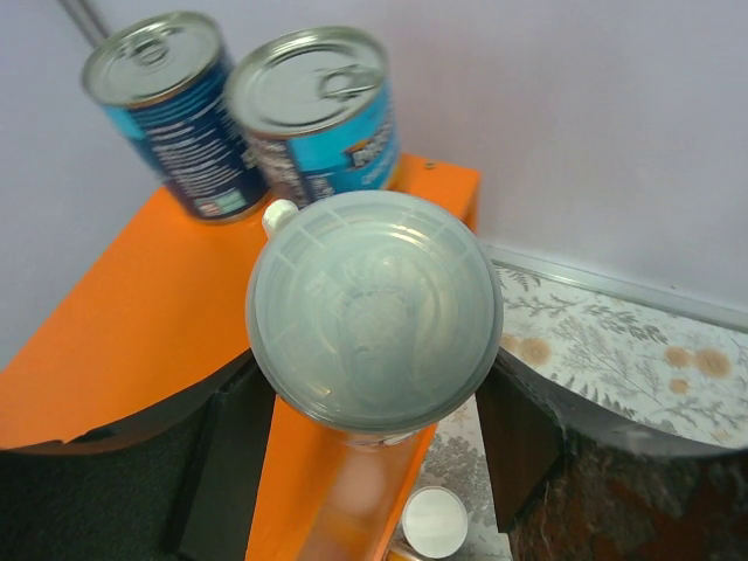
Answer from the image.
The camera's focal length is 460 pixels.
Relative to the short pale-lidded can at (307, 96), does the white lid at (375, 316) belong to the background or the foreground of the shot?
The foreground.
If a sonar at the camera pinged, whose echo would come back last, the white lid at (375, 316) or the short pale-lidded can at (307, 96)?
The short pale-lidded can.
